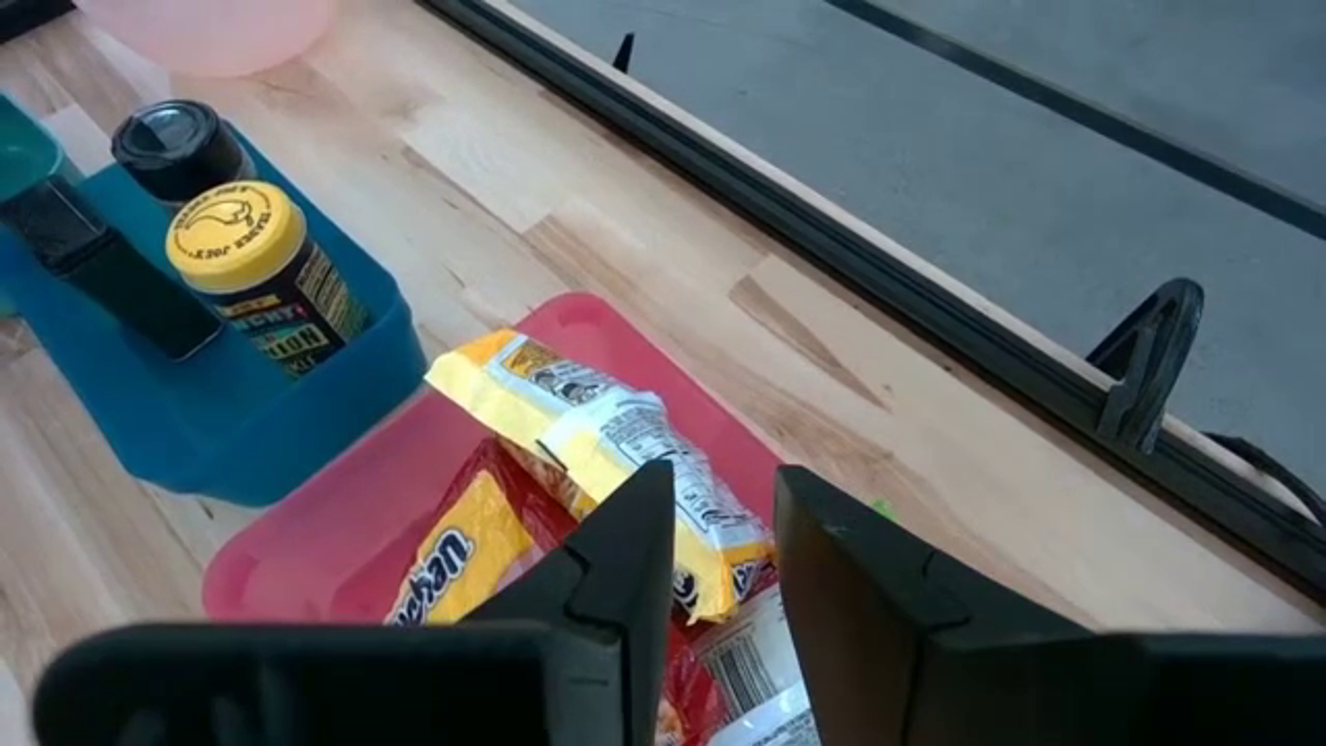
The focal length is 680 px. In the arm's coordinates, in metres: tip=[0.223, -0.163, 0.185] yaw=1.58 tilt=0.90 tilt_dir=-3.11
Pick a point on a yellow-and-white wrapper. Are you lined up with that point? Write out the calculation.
Yellow-and-white wrapper: pixel (568, 413)
Going straight down, the gripper lands at: (713, 608)
Gap right in the picture ≈ -0.041 m
Gap up in the picture ≈ 0.055 m
Picture right, in the arm's axes = (cos(yaw), sin(yaw)) = (cos(1.58), sin(1.58)) = (-0.009, 1.000)
Picture up, in the arm's axes = (-sin(yaw), cos(yaw)) = (-1.000, -0.009)
Move = gap right × picture right + gap up × picture up = -0.041 × (-0.009, 1.000) + 0.055 × (-1.000, -0.009) = (-0.055, -0.041) m
Target = tip + move = (0.223, -0.163) + (-0.055, -0.041) = (0.168, -0.204) m
Length of the move = √((-0.055)² + (-0.041)²) = 0.069 m
Lined up (within 0.02 m)? 0.069 ≥ 0.02, so no
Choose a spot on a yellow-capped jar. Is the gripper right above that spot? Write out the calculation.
Yellow-capped jar: pixel (245, 255)
Going straight down, the gripper lands at: (713, 608)
Gap right in the picture ≈ -0.171 m
Gap up in the picture ≈ 0.129 m
Picture right, in the arm's axes = (cos(yaw), sin(yaw)) = (cos(1.58), sin(1.58)) = (-0.009, 1.000)
Picture up, in the arm's axes = (-sin(yaw), cos(yaw)) = (-1.000, -0.009)
Move = gap right × picture right + gap up × picture up = -0.171 × (-0.009, 1.000) + 0.129 × (-1.000, -0.009) = (-0.127, -0.172) m
Target = tip + move = (0.223, -0.163) + (-0.127, -0.172) = (0.096, -0.335) m
Length of the move = √((-0.127)² + (-0.172)²) = 0.214 m
Lined up (within 0.02 m)? 0.214 ≥ 0.02, so no
